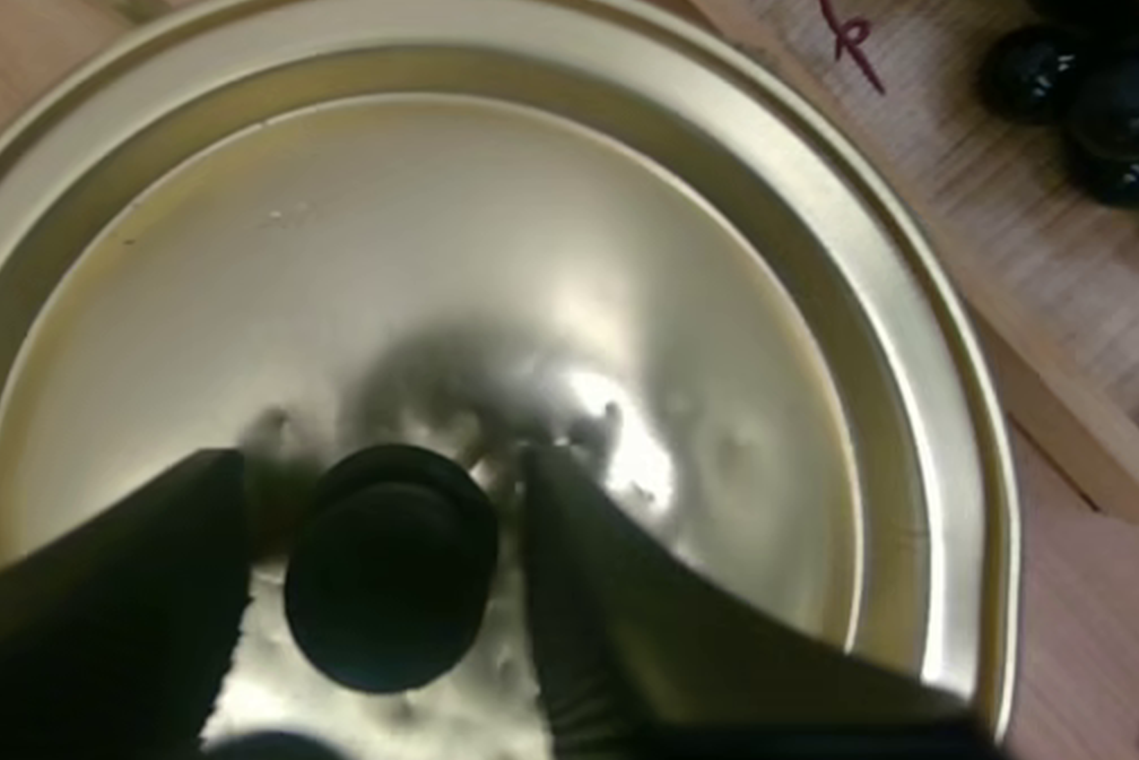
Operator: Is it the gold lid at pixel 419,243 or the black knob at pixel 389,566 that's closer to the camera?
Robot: The black knob.
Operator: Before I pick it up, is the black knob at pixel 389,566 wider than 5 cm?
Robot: No.
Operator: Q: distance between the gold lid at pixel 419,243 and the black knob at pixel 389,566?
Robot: About 51 mm.
